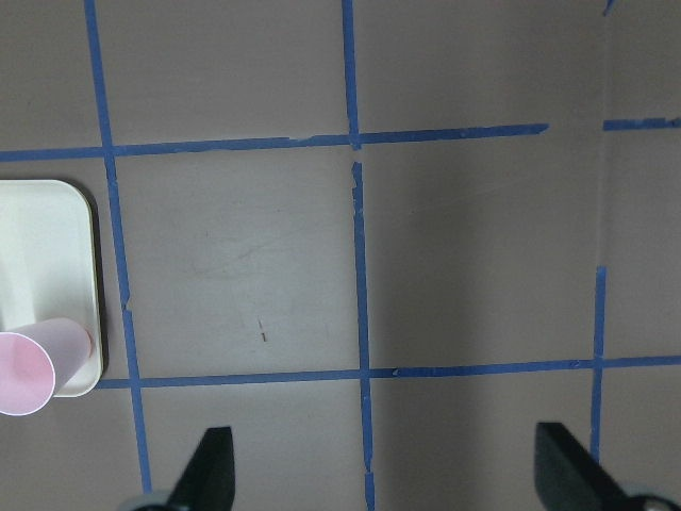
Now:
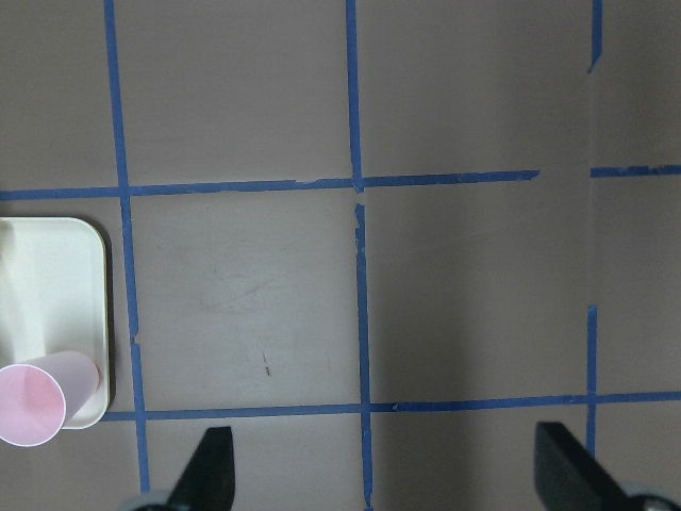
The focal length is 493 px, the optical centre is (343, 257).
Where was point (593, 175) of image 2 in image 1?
[606, 128]
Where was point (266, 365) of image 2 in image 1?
[262, 331]
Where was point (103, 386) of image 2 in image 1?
[96, 354]
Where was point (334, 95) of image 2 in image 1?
[328, 43]
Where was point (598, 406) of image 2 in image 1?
[605, 370]
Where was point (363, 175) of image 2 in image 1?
[360, 131]
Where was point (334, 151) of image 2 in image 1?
[329, 105]
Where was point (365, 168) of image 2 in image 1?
[362, 124]
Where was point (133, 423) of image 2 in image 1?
[128, 390]
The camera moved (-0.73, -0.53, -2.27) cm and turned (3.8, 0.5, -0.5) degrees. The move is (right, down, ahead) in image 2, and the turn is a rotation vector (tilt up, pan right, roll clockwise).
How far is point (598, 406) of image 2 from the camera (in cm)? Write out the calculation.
Match in image 1: (605, 370)
Lens distortion: small
With the camera's turn undone = (605, 370) rotated by (-3.8, -0.5, 0.5) degrees = (603, 407)
Shift in x = 603 - 598 = 5 px, too small to triangulate
Depth by eye ≈ 52.8 cm
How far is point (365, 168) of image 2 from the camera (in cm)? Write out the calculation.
Match in image 1: (362, 124)
Lens distortion: small
With the camera's turn undone = (362, 124) rotated by (-3.8, -0.5, 0.5) degrees = (358, 159)
Shift in y = 159 - 168 = -9 px, too small to triangulate
Depth by eye ≈ 50.4 cm
